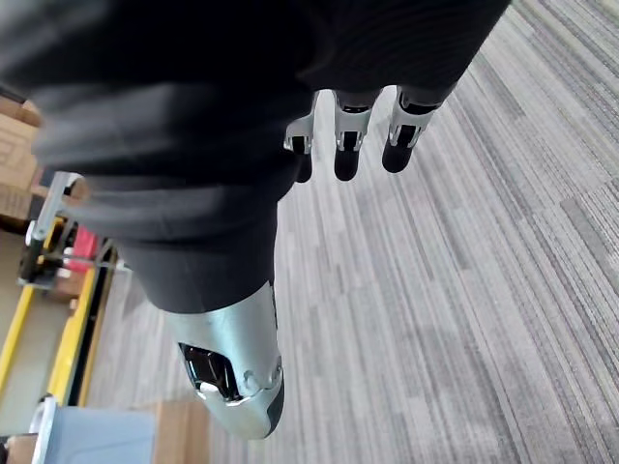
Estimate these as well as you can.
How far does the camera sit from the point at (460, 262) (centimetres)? 62.4 cm
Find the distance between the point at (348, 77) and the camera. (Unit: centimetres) 6.4 cm
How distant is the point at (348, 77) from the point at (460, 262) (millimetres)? 651 mm
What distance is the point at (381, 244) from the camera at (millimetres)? 777 mm
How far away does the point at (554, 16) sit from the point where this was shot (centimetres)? 60.9 cm
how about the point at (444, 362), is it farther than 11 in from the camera yes
